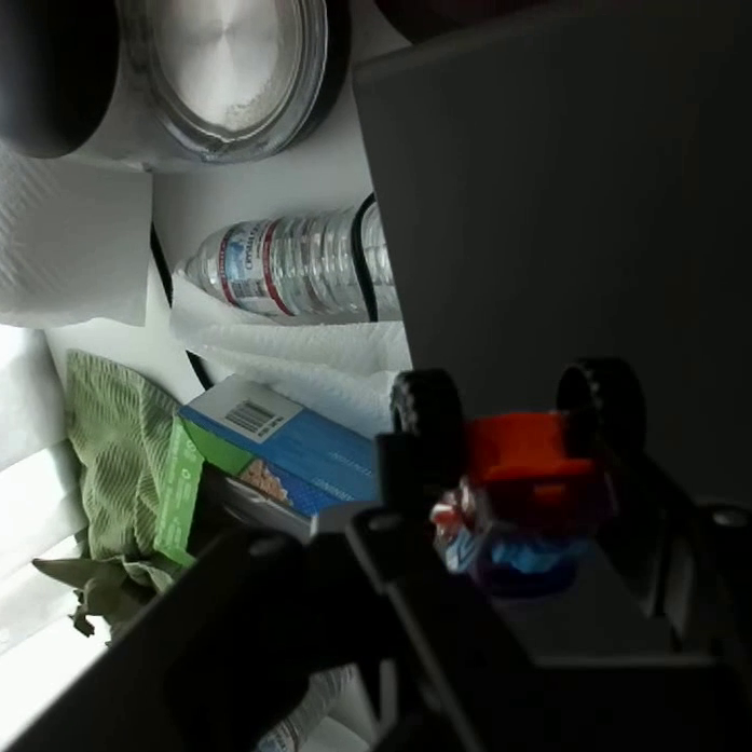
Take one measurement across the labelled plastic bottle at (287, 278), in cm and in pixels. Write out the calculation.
Actual size: about 6.2 cm
Opposite edges: (278, 218), (293, 315)
Size in the image = sqrt((293 - 278)^2 + (315 - 218)^2) = 98 px
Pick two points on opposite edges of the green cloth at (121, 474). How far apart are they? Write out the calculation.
Actual size: about 21.4 cm
Opposite edges: (100, 614), (137, 373)
Size in the image = sqrt((137 - 100)^2 + (614 - 373)^2) = 244 px
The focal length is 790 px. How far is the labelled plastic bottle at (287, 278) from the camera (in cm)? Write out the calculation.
Distance from the camera = focal length * actual size / size in the image = 790 * 6.2 / 98 = 50.0 cm
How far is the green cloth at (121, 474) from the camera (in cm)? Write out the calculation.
Distance from the camera = focal length * actual size / size in the image = 790 * 21.4 / 244 = 69.3 cm
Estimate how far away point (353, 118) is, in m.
0.495
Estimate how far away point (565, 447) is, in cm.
15.6
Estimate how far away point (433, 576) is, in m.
0.104
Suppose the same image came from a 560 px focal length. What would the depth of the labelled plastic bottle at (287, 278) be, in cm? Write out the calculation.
Distance from the camera = focal length * actual size / size in the image = 560 * 6.2 / 98 = 35.4 cm
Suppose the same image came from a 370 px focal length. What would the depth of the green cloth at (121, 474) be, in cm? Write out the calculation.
Distance from the camera = focal length * actual size / size in the image = 370 * 21.4 / 244 = 32.5 cm
